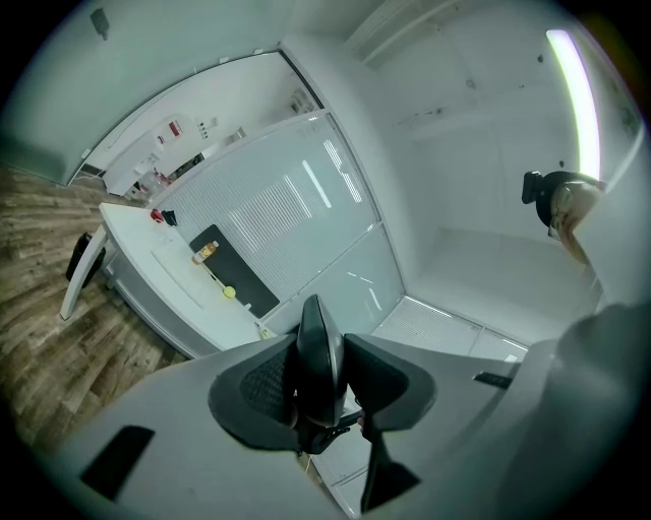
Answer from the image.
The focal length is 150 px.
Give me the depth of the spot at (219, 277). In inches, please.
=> 35.4 inches
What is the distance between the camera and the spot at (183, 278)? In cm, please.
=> 55.1 centimeters
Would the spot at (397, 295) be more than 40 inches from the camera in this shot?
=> yes
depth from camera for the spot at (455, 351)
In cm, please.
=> 108.8 centimeters
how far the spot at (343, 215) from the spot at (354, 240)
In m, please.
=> 0.246 meters
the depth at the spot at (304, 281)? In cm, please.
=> 121.0 centimeters
